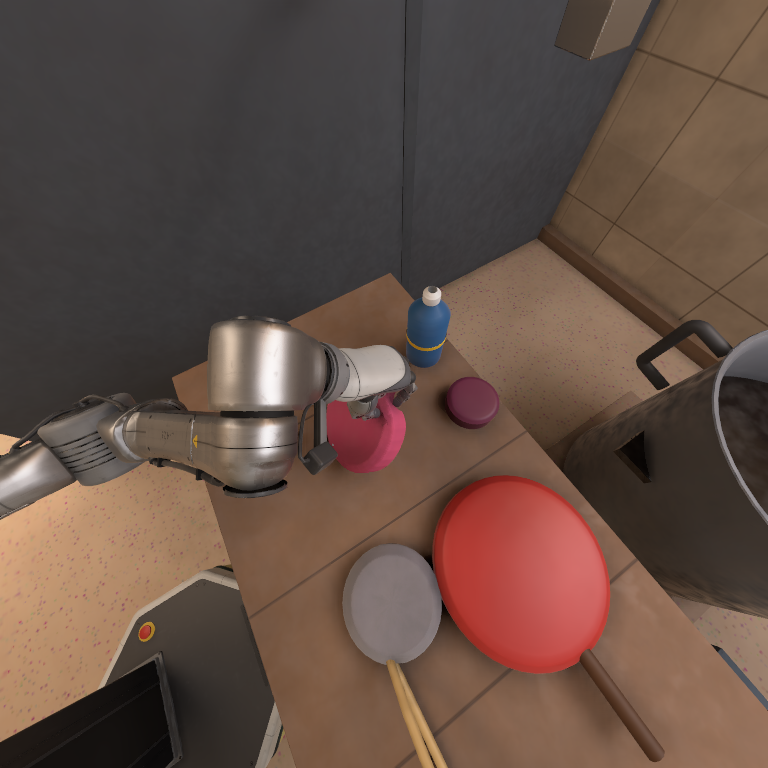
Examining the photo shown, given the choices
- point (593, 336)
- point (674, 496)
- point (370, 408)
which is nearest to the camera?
point (370, 408)

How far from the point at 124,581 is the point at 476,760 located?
1431 millimetres

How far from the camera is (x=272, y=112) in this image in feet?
2.478

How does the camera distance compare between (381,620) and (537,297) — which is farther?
(537,297)

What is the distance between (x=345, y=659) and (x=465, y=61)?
148.3 cm

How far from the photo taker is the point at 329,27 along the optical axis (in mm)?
692

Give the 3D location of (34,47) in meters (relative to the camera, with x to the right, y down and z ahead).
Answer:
(-0.608, -0.586, 0.520)

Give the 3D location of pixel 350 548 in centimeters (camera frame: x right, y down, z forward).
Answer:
(-5.6, 27.5, 50.0)

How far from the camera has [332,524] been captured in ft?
1.696

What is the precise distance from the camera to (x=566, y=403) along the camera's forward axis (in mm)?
1438

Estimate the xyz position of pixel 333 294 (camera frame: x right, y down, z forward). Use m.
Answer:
(-0.230, -0.408, 1.361)

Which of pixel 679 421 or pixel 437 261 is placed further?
pixel 437 261

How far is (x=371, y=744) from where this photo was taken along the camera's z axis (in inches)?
15.67

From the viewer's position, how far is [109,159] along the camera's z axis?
669 millimetres

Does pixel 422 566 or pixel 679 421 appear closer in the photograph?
pixel 422 566

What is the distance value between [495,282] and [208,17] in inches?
62.03

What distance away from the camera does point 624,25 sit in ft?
0.961

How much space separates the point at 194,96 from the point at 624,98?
1.707 m

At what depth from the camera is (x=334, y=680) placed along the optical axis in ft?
1.403

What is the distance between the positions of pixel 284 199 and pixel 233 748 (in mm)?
1545

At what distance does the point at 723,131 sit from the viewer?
1.108 meters

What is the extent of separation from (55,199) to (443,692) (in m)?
1.209

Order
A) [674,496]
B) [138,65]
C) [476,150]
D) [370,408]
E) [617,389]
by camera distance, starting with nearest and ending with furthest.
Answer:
[370,408] → [138,65] → [674,496] → [476,150] → [617,389]
